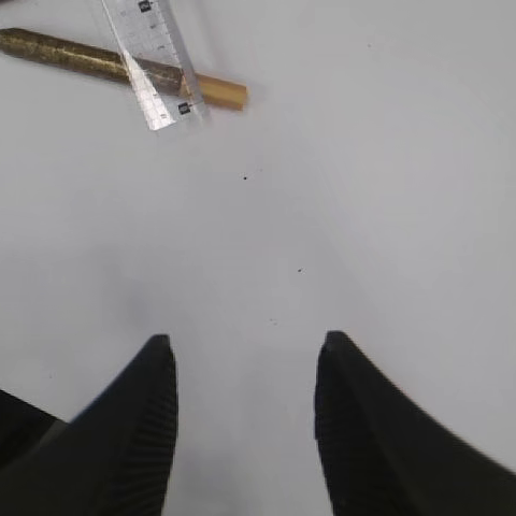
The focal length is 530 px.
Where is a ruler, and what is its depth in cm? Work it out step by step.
Pixel: (154, 53)
Endpoints: (128, 68), (185, 48)
Apparent size = √((185 - 128)² + (68 - 48)²) = 60 px
Actual size ≈ 3.0 cm
Distance from the camera = focal length × actual size / apparent size = 530 × 3.0 / 60 = 26.5 cm
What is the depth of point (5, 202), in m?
0.275
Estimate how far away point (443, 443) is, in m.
0.075
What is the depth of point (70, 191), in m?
0.276
